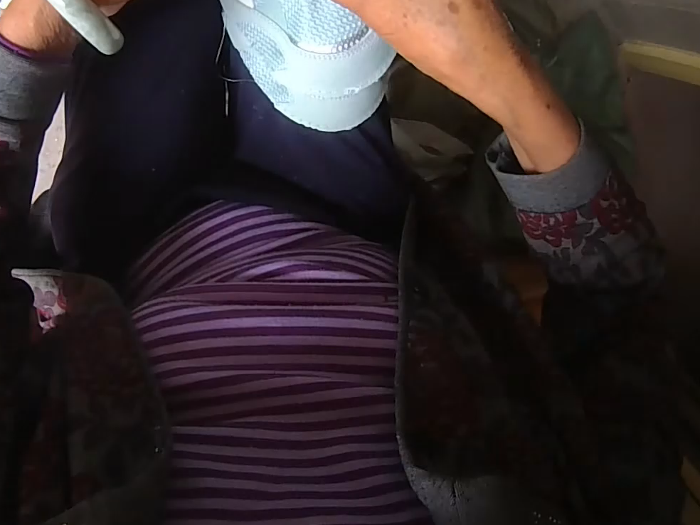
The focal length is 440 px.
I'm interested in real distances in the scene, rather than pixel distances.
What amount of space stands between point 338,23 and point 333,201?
0.141 m

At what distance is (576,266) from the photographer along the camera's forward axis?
0.279m

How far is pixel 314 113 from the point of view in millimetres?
296

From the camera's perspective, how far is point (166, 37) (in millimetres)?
243

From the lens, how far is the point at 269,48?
0.261m

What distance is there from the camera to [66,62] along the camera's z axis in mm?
178

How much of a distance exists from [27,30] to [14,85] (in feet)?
0.095

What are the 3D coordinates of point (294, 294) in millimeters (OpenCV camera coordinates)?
(-33, 19, 258)

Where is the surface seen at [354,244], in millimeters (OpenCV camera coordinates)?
(3, -14, 332)

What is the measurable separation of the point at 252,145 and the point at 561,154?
9.15 inches

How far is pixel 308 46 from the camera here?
24.1cm

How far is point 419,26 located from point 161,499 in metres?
0.237

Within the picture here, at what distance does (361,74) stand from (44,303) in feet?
1.043

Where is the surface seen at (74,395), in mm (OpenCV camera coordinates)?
(-129, 70, 176)

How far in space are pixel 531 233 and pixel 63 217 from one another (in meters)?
0.352

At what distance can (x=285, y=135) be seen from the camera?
31.8 centimetres

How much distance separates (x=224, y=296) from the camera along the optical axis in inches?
9.85

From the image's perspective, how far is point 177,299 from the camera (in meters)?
0.248
